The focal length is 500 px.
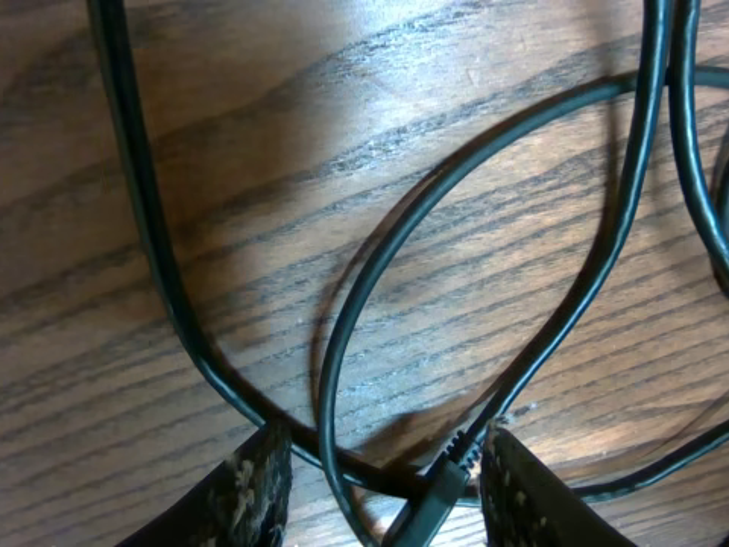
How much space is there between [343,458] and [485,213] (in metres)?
0.072

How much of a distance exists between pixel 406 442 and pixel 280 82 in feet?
0.305

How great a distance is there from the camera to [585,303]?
12.1 cm

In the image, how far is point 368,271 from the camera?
0.353ft

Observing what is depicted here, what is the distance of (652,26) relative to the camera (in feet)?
0.320

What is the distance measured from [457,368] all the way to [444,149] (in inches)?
2.16

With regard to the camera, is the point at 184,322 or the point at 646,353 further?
the point at 646,353

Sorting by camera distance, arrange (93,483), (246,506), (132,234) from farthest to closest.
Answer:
1. (93,483)
2. (132,234)
3. (246,506)

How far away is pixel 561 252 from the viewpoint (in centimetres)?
11.6

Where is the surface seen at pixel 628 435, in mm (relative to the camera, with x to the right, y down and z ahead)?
(80, 49, 145)

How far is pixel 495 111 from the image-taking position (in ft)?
0.329

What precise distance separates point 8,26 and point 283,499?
91mm

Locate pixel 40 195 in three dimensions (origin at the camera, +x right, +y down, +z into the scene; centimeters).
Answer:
(-5.9, -1.4, 9.3)

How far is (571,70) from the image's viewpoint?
0.099 m

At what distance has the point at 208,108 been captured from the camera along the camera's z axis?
9.2cm

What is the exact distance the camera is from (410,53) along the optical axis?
0.093 metres

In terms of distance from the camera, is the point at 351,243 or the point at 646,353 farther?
the point at 646,353
